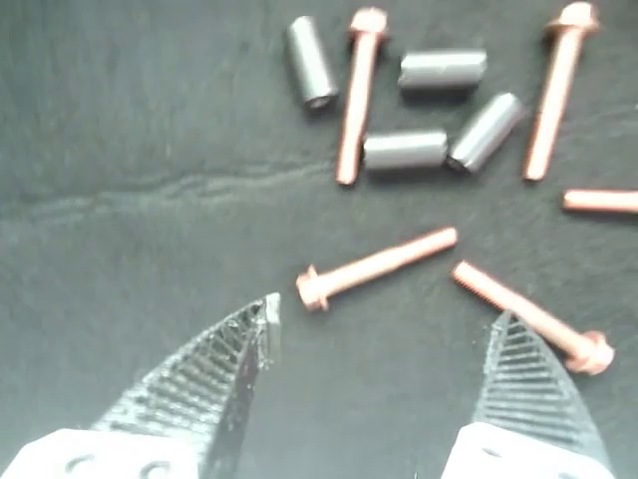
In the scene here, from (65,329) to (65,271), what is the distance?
0.090ft

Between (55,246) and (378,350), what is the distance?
158 mm

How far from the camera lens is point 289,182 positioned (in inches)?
8.08

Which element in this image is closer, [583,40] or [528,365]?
[528,365]

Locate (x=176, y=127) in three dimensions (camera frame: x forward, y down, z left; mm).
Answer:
(206, -48, 60)

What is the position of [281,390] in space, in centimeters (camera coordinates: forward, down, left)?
(21.2, 7.4, 1.3)

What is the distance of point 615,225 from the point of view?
0.200 m

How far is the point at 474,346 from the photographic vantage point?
0.207 meters

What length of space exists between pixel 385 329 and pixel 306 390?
46 mm

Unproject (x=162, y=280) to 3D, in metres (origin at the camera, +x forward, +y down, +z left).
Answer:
(0.211, 0.022, 0.068)

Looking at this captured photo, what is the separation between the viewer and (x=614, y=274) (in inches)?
7.95

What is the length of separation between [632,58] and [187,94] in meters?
0.195

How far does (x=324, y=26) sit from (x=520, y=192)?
0.371 feet

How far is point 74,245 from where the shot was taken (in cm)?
21.2

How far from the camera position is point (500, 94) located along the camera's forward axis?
0.615 ft

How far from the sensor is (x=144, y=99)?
206 mm

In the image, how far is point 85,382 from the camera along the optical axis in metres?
0.216

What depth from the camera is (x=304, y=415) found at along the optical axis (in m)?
0.212

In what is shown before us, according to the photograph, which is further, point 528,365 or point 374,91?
point 374,91

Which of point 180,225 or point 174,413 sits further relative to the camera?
point 180,225

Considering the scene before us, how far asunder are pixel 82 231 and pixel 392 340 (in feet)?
0.499
